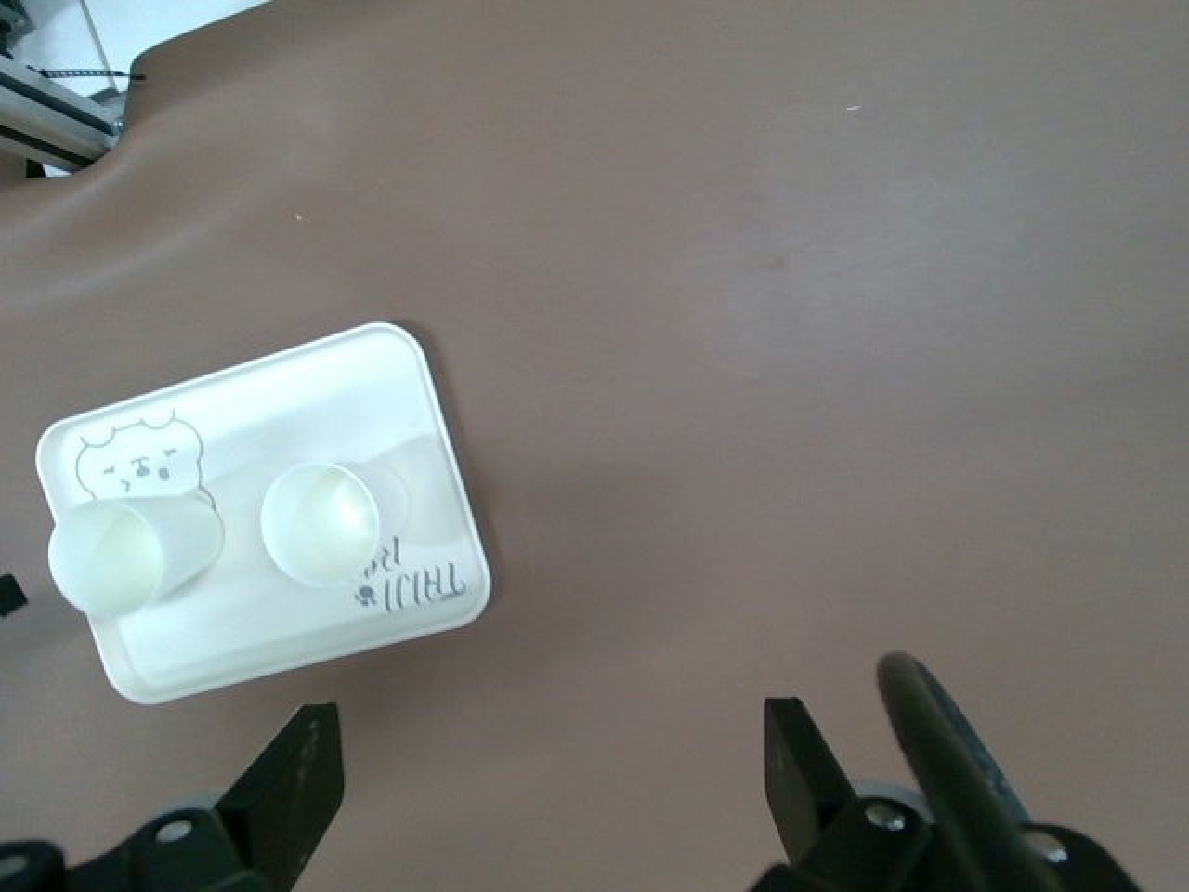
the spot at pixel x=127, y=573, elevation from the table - 79 mm.
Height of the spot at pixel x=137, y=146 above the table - 0 mm.
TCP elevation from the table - 339 mm.
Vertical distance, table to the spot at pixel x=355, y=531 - 35 mm.
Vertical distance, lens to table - 495 mm.
